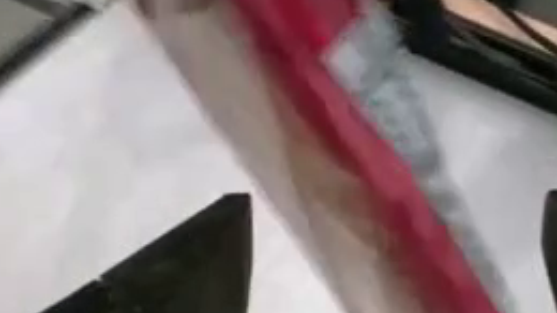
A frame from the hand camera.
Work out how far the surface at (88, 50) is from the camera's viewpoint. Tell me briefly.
0.403 m from the camera.
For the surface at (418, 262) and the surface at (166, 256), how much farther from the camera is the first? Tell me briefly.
By about 0.027 m.
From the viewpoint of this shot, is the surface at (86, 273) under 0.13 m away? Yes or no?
No.
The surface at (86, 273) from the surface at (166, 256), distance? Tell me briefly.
About 0.223 m apart.
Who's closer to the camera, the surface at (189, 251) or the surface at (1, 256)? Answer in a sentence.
The surface at (189, 251) is closer.
